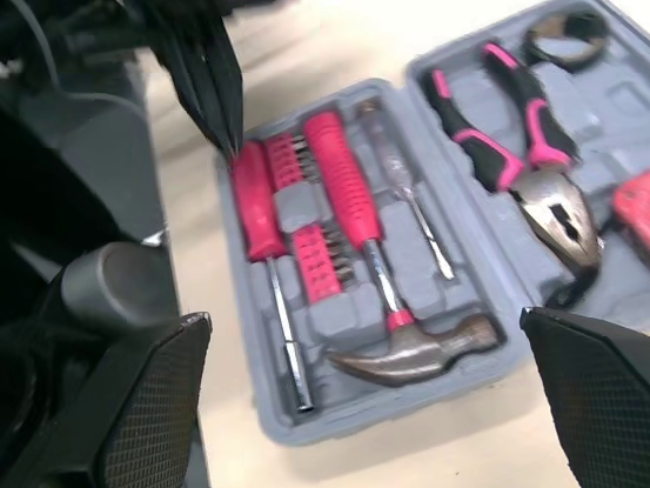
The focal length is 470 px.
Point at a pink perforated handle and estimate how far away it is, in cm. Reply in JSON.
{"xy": [349, 194], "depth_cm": 24.8}
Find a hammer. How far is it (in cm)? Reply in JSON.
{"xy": [417, 356], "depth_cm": 20.1}
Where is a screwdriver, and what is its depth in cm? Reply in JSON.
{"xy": [253, 186], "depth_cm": 27.2}
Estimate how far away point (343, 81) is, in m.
0.317
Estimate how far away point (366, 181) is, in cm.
25.6
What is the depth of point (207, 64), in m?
0.235
